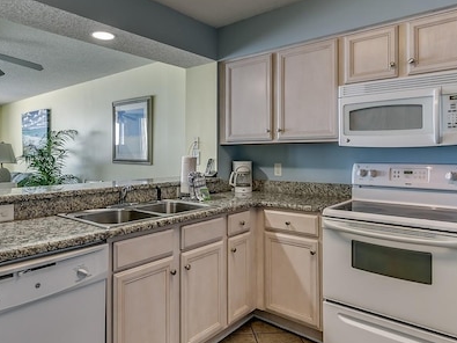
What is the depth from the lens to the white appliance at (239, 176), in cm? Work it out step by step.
Opposite edges: (240, 160), (240, 197)
Physical size across the line of sight ~ 29.9 cm
Apparent size = 197 - 160 = 37 px
Focal length ~ 340 px
Distance from the camera = focal length * physical size / apparent size = 340 * 29.9 / 37 = 274.8 cm
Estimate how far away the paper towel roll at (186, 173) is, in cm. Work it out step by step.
Opposite edges: (189, 155), (186, 196)
Physical size across the line of sight ~ 30.4 cm
Apparent size = sqrt((189 - 186)**2 + (196 - 155)**2) = 41 px
Distance from the camera = focal length * physical size / apparent size = 340 * 30.4 / 41 = 252.1 cm
